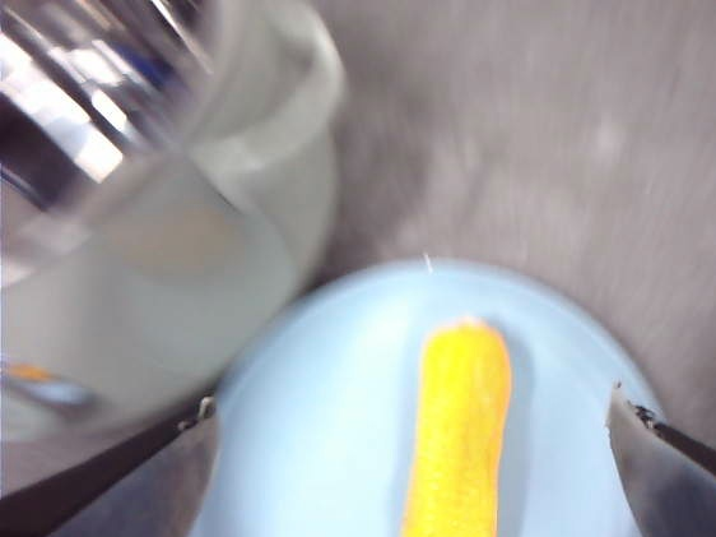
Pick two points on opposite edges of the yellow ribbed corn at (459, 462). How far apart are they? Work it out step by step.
Actual span ≈ 3.3 cm
Edges: (414, 457), (496, 467)
Apparent span = √((496 − 414)² + (467 − 457)²) = 83 px
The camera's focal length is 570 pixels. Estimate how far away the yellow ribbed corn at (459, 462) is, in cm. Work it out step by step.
Depth = focal length × actual span ÷ apparent span = 570 × 3.3 ÷ 83 = 22.7 cm
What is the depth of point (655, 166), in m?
0.313
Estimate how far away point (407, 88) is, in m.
0.365
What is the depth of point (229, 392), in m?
0.266
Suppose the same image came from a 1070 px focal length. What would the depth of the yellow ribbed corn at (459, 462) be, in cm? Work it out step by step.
Depth = focal length × actual span ÷ apparent span = 1070 × 3.3 ÷ 83 = 42.5 cm
